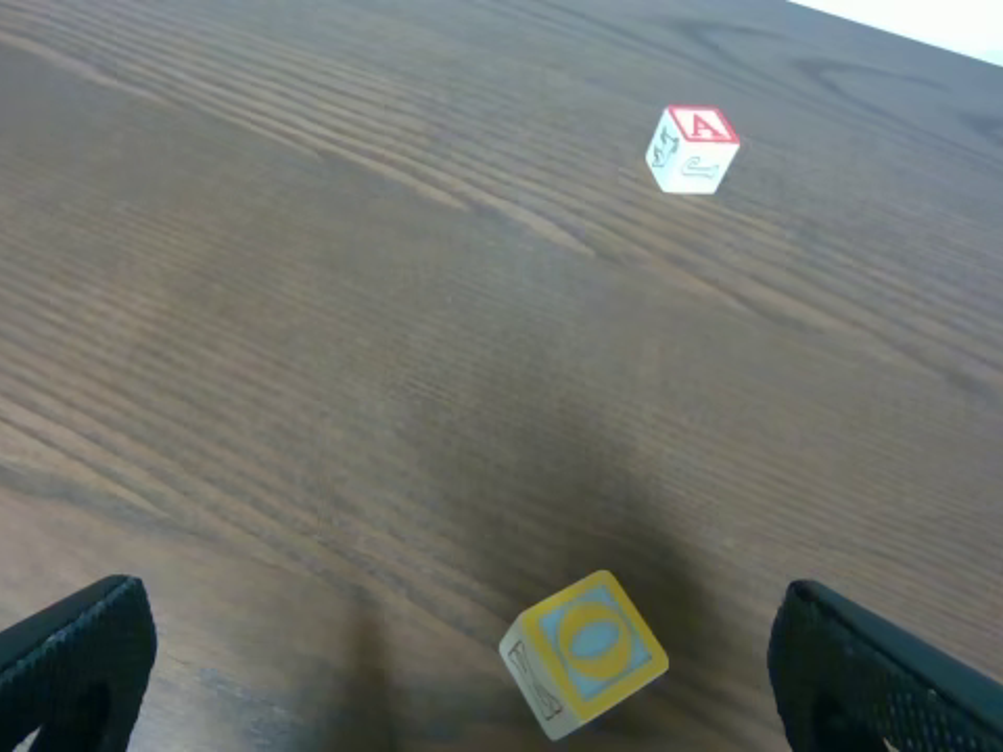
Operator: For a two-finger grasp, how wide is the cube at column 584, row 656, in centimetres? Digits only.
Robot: 3.8
